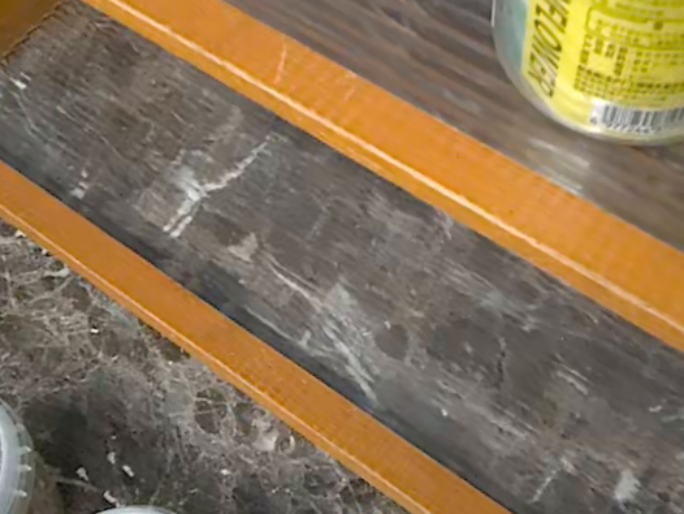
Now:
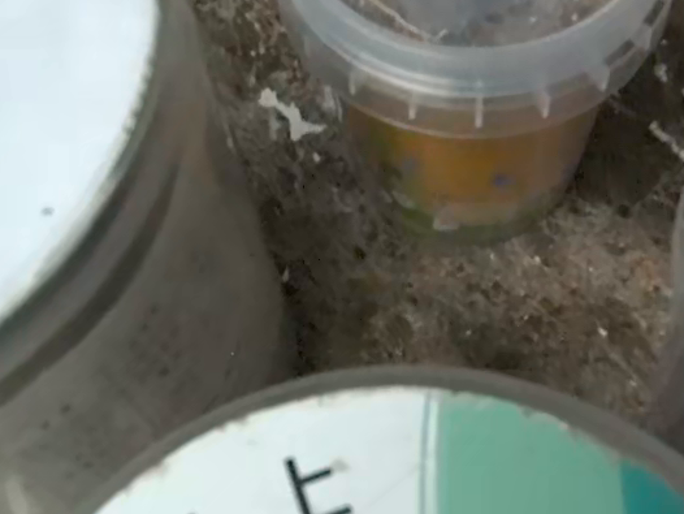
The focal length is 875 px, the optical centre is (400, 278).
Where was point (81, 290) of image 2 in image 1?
out of view
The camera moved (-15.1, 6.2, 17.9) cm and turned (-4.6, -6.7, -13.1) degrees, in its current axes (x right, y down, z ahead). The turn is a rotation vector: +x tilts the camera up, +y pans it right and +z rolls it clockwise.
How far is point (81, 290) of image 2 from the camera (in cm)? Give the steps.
Same point in image 1: out of view, so can't triangulate
Depth ≈ 8.9 cm
